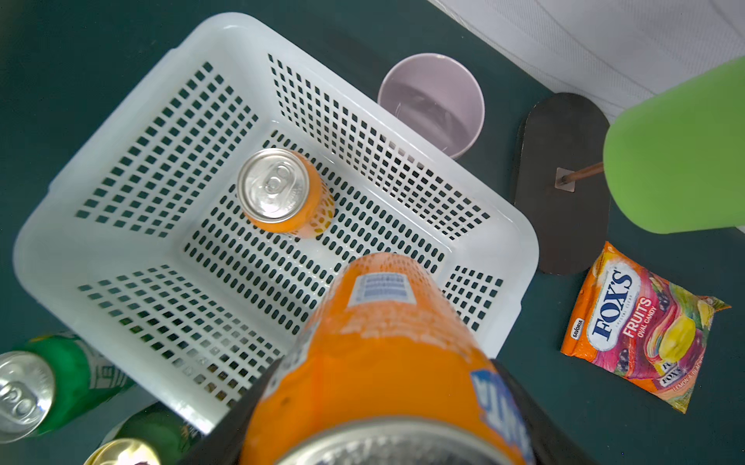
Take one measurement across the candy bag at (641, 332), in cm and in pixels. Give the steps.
Real size ≈ 12.1 cm
Edges: (620, 376), (667, 280)
Size in the image = √((667 − 620)² + (376 − 280)²) = 107 px
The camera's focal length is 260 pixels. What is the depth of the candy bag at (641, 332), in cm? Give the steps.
Distance = focal length × real size ÷ size in the image = 260 × 12.1 ÷ 107 = 29.4 cm
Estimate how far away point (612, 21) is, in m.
0.280
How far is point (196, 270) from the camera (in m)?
0.298
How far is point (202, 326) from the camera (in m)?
0.245
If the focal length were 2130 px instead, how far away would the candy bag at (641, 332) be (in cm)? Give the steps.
Distance = focal length × real size ÷ size in the image = 2130 × 12.1 ÷ 107 = 240.9 cm
